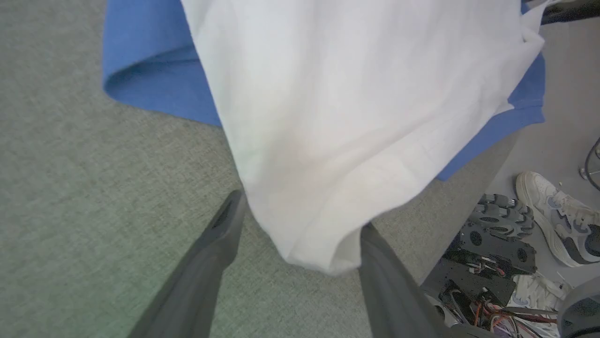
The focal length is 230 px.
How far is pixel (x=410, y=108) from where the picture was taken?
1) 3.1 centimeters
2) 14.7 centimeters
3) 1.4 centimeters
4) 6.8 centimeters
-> 2
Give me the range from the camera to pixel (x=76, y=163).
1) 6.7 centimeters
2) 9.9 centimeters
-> 2
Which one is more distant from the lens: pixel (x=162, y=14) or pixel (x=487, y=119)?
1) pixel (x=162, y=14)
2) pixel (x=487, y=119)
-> 2
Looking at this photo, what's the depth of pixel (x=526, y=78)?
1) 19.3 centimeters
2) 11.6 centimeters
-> 1
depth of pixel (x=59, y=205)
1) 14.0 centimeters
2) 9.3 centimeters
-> 2
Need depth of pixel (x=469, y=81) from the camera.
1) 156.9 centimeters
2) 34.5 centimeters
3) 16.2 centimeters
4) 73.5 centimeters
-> 3
